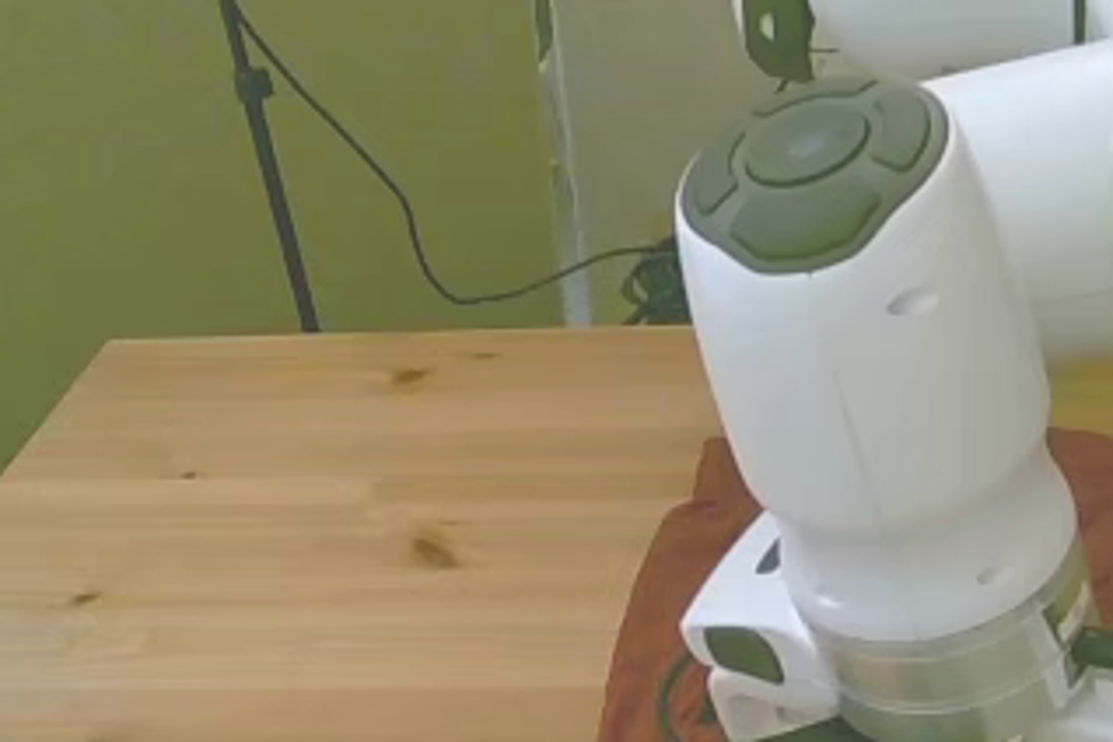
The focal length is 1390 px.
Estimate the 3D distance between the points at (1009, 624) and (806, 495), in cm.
7.0
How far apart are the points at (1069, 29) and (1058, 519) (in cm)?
22.9
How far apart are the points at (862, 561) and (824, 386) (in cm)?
5.9
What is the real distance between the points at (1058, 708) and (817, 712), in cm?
9.7
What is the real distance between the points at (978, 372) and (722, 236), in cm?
7.1
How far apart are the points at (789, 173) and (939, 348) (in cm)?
5.6
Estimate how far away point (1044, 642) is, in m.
0.388
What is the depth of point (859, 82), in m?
0.357
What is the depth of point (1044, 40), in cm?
55.1
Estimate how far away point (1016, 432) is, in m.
0.355
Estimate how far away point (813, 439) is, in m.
0.345
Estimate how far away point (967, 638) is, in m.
0.377
